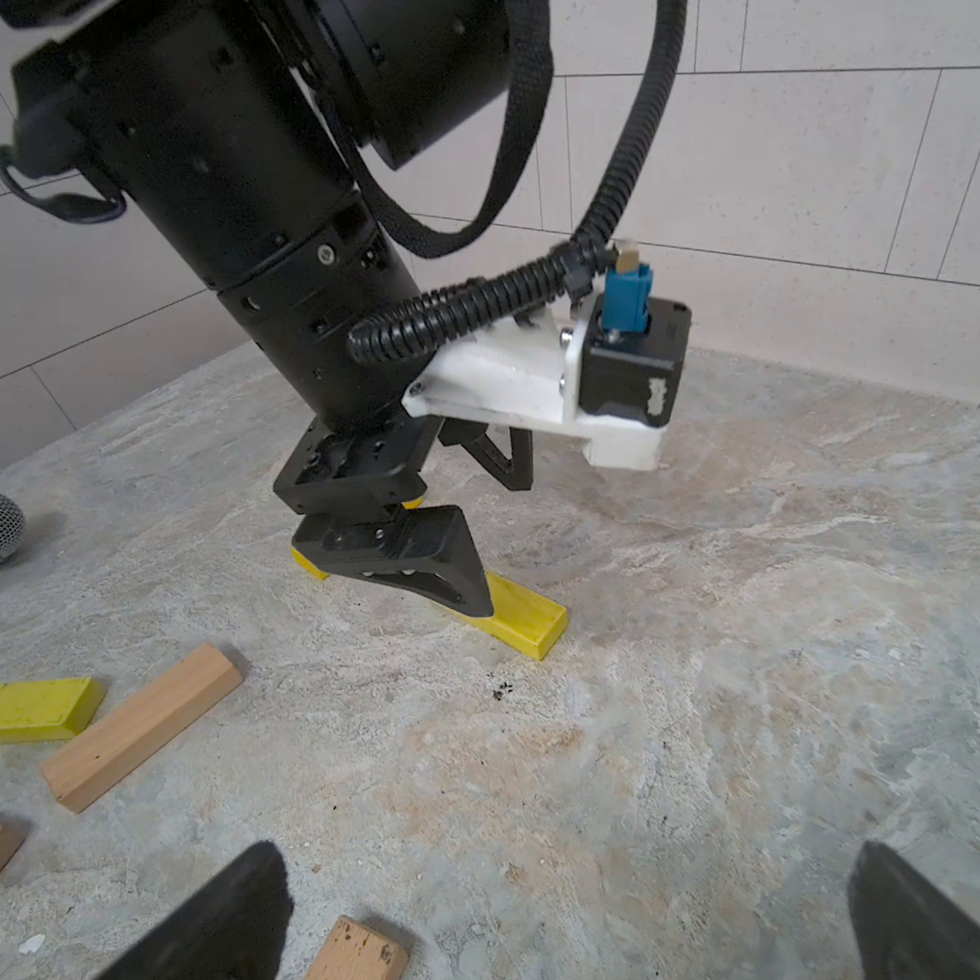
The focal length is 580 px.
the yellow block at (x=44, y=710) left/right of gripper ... left
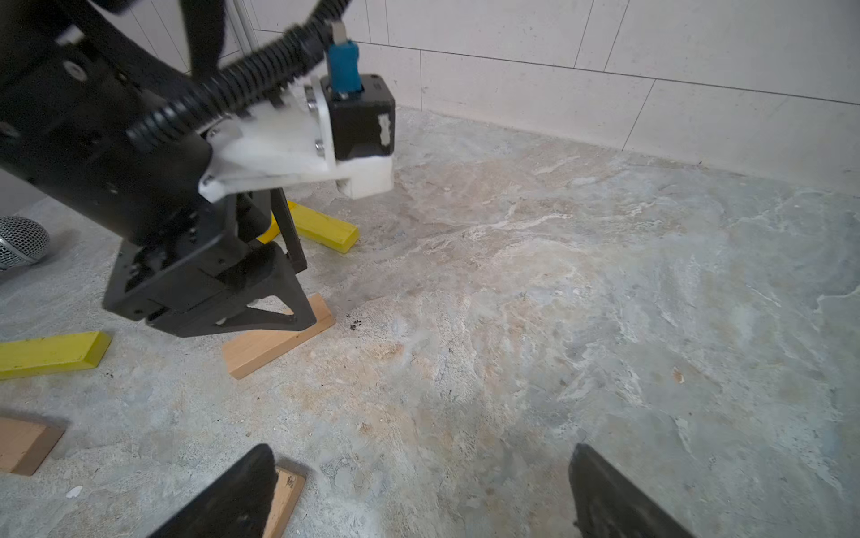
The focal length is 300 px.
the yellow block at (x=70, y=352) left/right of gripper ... left
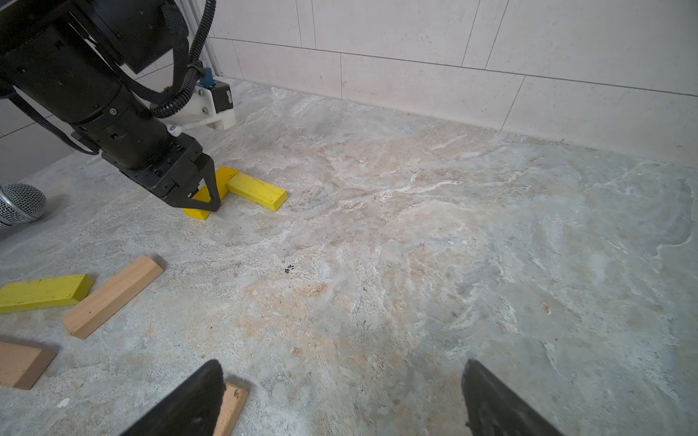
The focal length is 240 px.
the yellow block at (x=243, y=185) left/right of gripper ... left
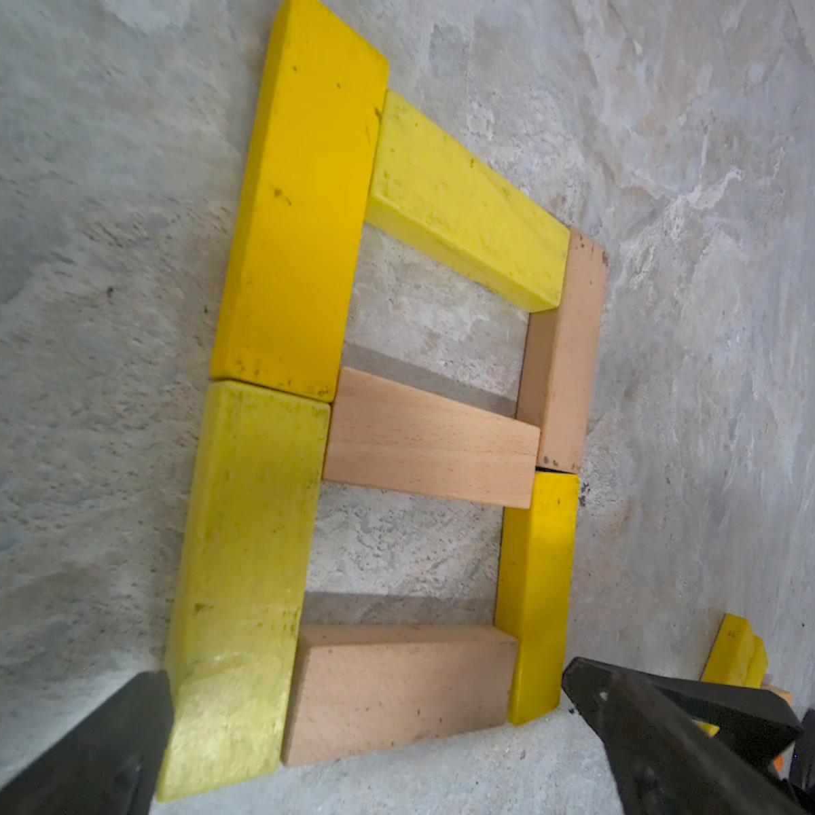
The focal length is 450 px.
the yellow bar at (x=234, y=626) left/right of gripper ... left
